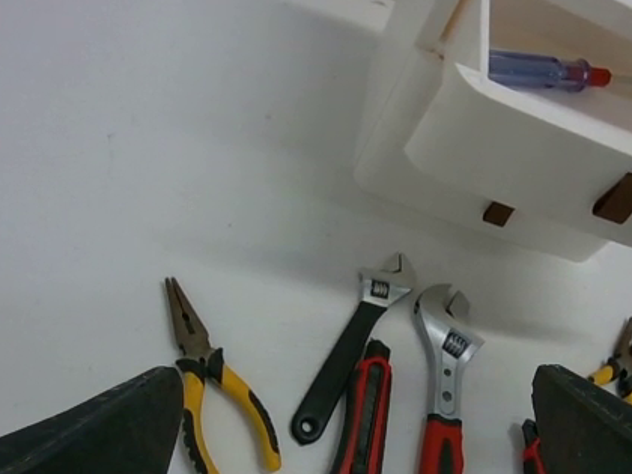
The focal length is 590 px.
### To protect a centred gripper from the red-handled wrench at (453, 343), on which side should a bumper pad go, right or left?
Right.

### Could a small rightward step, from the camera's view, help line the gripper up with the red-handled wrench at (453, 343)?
Yes.

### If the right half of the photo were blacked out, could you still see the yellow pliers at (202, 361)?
Yes.

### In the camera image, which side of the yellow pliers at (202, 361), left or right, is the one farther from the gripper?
Left.

